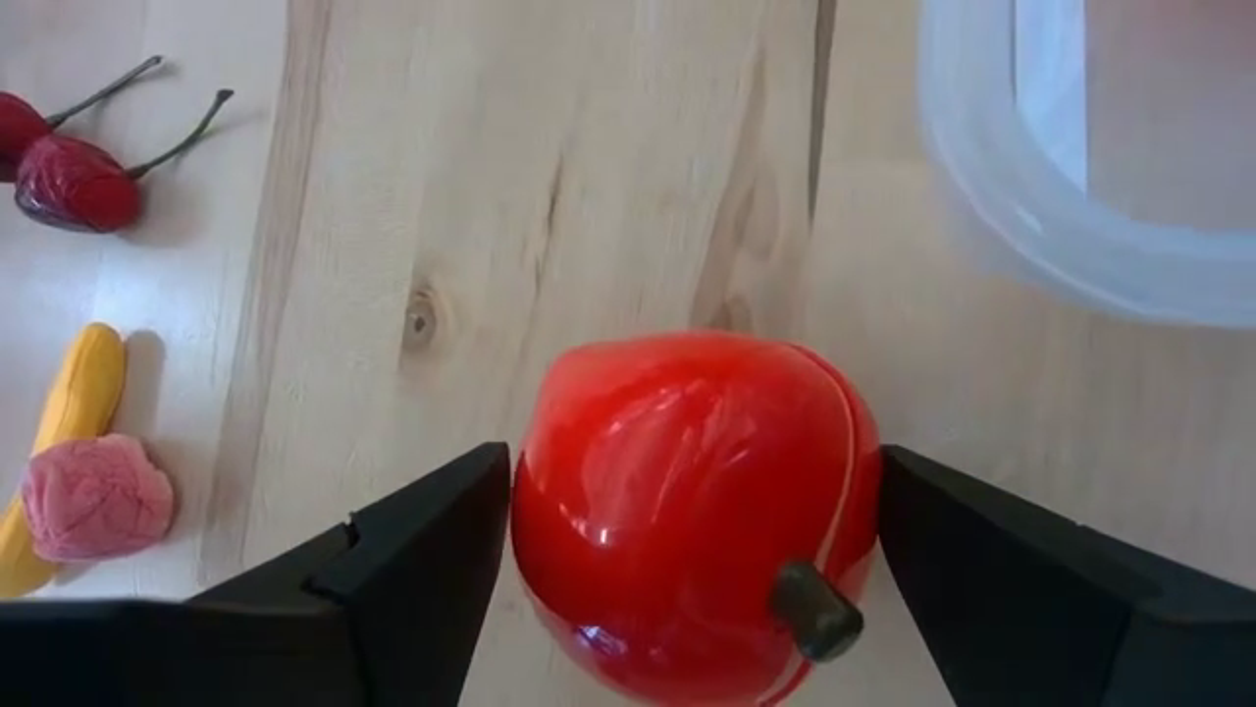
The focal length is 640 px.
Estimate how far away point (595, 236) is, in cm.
13.9
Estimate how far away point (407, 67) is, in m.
0.15
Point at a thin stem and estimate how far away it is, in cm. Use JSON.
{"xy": [132, 75], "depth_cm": 16.5}
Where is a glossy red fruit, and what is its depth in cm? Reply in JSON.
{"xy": [699, 460], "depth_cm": 8.3}
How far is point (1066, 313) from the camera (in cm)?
12.0
